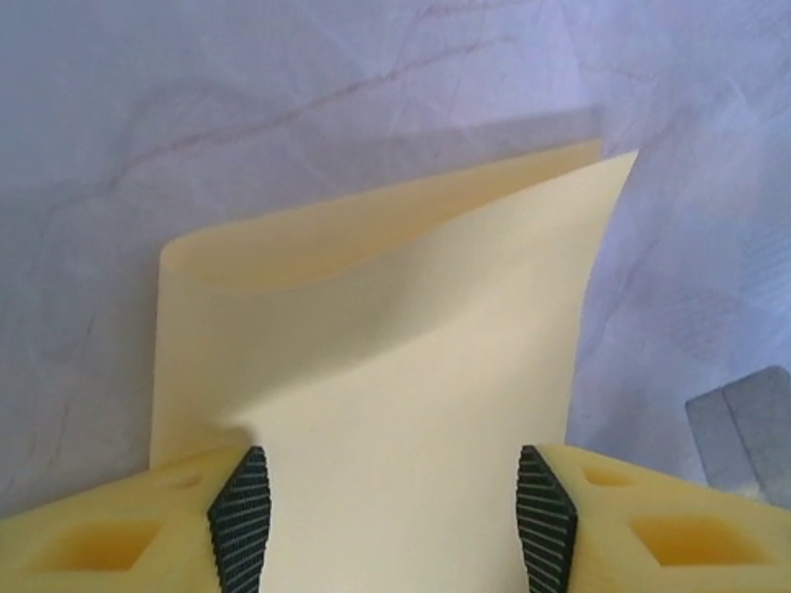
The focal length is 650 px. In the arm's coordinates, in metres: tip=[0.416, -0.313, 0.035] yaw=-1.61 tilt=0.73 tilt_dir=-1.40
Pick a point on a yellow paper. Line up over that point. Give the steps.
Yellow paper: at (382, 333)
Where the gripper would land: (334, 434)
Offset right in the picture ~ 0.009 m
Offset up in the picture ~ 0.014 m
Picture right, in the arm's axes = (cos(yaw), sin(yaw)) = (cos(-1.61), sin(-1.61)) = (-0.039, -0.999)
Picture up, in the arm's axes = (-sin(yaw), cos(yaw)) = (0.999, -0.039)
Move = offset right * picture right + offset up * picture up = 0.009 * (-0.039, -0.999) + 0.014 * (0.999, -0.039) = (0.014, -0.010) m
Target = tip + move = (0.416, -0.313) + (0.014, -0.010) = (0.430, -0.323) m
Length of the move = sqrt(0.014**2 + (-0.010)**2) = 0.017 m
Already lined up (within 0.02 m)? 0.017 < 0.02, so yes
